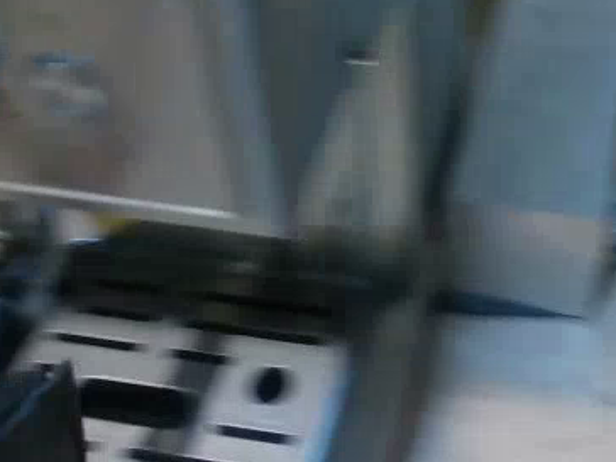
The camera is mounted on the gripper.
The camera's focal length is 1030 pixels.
<question>Estimate the true distance between the grey metal block at (549, 121) and the surface at (71, 78). In m, please.</question>
<answer>0.280 m</answer>
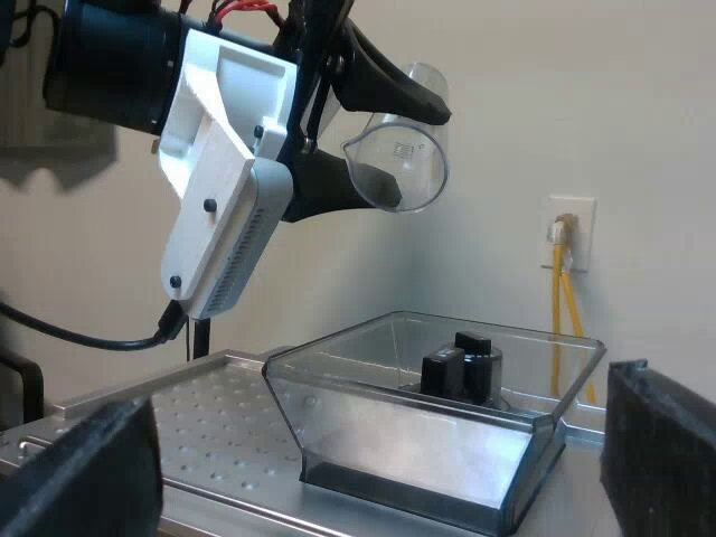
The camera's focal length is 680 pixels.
<question>Estimate the true distance between the wall socket at (567, 233) and the surface at (253, 288). In m, please.</question>
<answer>0.680 m</answer>
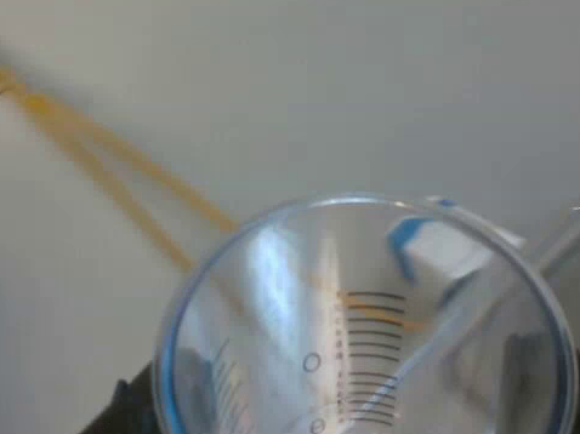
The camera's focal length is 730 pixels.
<question>Estimate the true distance between the surface at (267, 20) and the surface at (92, 0). In m, please.</question>
<answer>0.200 m</answer>
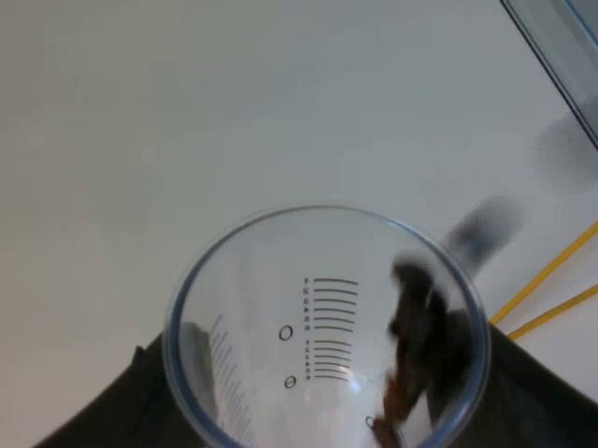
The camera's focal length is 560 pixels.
<question>Estimate the true distance between the surface at (538, 413) and the surface at (562, 419). In m, please.</question>
<answer>0.003 m</answer>
